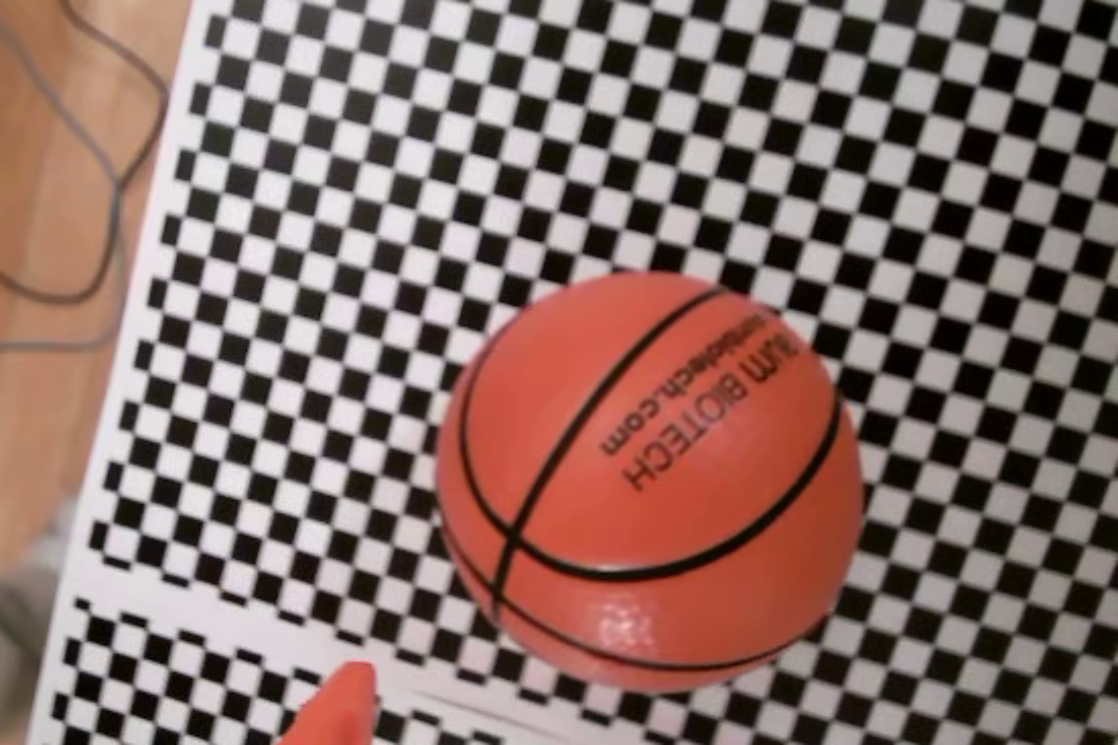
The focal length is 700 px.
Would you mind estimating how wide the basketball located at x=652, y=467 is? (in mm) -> 54mm
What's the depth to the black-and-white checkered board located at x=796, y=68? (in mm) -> 131mm
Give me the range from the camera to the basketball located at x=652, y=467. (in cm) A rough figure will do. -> 8cm
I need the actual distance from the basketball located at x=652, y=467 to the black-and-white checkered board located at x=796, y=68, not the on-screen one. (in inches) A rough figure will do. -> 4in
